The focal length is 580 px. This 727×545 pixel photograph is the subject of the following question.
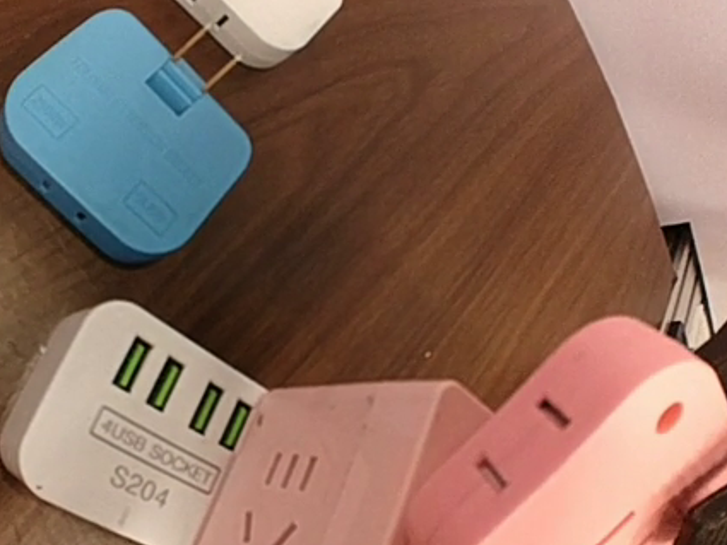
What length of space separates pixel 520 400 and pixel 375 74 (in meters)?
0.186

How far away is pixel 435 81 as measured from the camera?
26.7cm

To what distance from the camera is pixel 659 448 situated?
7.8 centimetres

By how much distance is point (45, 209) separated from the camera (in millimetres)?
139

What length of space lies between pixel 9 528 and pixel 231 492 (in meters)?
0.062

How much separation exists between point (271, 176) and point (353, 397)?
9.9 centimetres

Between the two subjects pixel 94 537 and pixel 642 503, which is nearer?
pixel 642 503

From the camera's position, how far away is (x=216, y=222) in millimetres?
176

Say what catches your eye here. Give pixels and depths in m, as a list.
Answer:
- bench [469, 171]: 0.274 m
- blue adapter [127, 128]: 0.142 m
- white USB strip [118, 410]: 0.117 m
- pink socket block [332, 513]: 0.100 m

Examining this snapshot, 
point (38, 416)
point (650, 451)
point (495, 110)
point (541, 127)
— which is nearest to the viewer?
point (650, 451)

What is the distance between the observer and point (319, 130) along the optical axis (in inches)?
8.30

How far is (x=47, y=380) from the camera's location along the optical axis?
111mm

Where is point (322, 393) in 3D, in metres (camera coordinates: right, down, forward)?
(-0.009, 0.027, 0.128)

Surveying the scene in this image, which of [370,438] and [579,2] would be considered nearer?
[370,438]

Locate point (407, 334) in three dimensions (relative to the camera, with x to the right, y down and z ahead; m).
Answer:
(0.018, 0.024, 0.227)

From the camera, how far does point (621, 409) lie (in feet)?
0.242

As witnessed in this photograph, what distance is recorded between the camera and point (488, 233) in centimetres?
27.7

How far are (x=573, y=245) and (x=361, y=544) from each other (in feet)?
0.951
